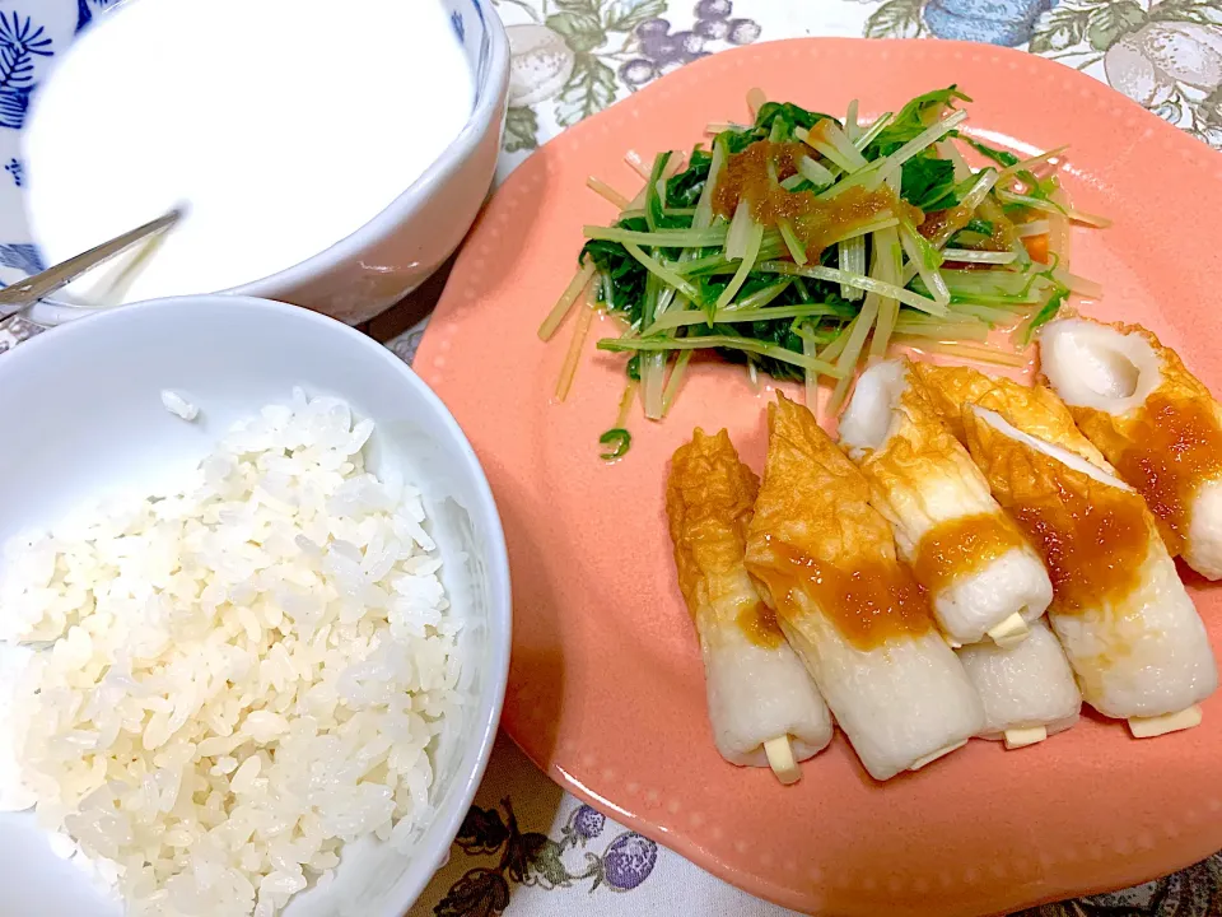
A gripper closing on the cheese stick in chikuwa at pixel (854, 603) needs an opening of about 2.7 cm.
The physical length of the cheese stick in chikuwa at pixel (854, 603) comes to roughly 7.5 cm.
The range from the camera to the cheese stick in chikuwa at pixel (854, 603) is 20.3 cm.
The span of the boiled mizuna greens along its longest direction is 13.3 cm.
